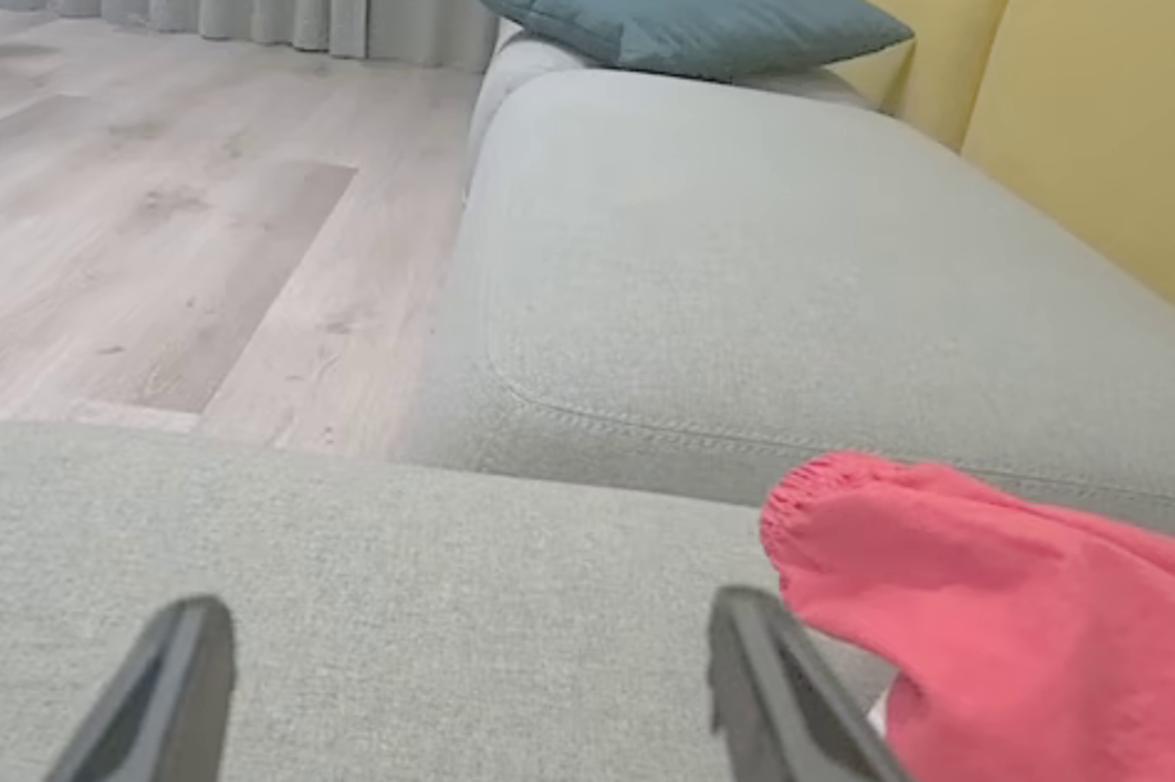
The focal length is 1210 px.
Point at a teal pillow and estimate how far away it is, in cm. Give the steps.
Pixel: (688, 11)
Edge pixels: (498, 13), (886, 13)
Apparent size = 886 - 498 = 388 px
Physical size ≈ 55.6 cm
Depth = focal length * physical size / apparent size = 1210 * 55.6 / 388 = 173.4 cm
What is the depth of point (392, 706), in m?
0.33
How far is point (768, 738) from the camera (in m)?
0.09
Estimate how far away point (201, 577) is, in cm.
37.8
